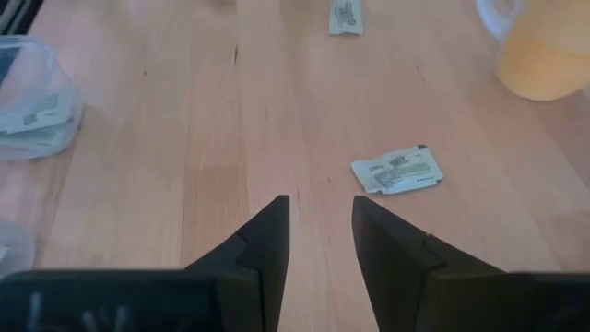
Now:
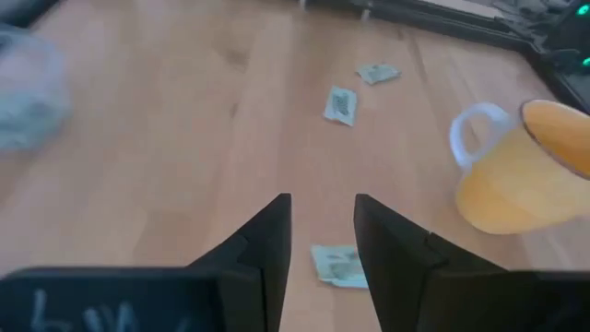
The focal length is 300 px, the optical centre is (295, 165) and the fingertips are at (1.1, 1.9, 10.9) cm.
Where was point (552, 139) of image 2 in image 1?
out of view
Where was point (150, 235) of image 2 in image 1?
[194, 199]
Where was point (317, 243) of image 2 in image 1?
[357, 158]
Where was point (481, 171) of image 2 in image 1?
[517, 30]
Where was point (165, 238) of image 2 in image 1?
[208, 197]
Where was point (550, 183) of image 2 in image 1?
out of view
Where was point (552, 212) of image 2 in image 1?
out of view
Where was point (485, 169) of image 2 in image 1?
[520, 27]
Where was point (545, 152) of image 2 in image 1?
out of view
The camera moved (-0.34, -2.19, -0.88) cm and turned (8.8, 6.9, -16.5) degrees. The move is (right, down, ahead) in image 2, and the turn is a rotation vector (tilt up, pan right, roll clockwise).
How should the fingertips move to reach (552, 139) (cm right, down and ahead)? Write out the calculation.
Match in image 1: out of view, so can't triangulate
Depth ≈ 24.6 cm
Right of the camera ≈ 21.4 cm
Down from the camera ≈ -2.2 cm
From the fingertips = (right, down, depth) - fingertips = (21.4, -2.2, 24.6) - (1.1, 1.9, 10.9) = (20.3, -4.1, 13.7) cm
Would closing now pinch that exact spot? no
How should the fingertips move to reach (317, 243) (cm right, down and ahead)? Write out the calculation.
Match in image 1: (357, 158)
Lens distortion: small
With the camera's turn undone = (357, 158) rotated by (-8.8, -6.9, 16.5) degrees = (314, 216)
Parallax in y = 216 - 243 = -27 px
Pixels from centre = 216 - 165 = 51 px
Depth = (focal length * move down - pixels from centre * move ahead) / parallax = (300 * (-2.19) - 51 * (-0.88)) / (-27) = (-657 - (-44.88)) / (-27) = -612.12 / (-27) = 22.7 cm
Right of the camera = (x - centre x) * depth / focal length = (317 - 295) * 22.7 / 300 = 1.7 cm
Down from the camera = (y - centre y) * depth / focal length = (243 - 165) * 22.7 / 300 = 5.9 cm
From the fingertips = (right, down, depth) - fingertips = (1.7, 5.9, 22.7) - (1.1, 1.9, 10.9) = (0.6, 4.0, 11.8) cm
Would closing now pinch that exact spot? no
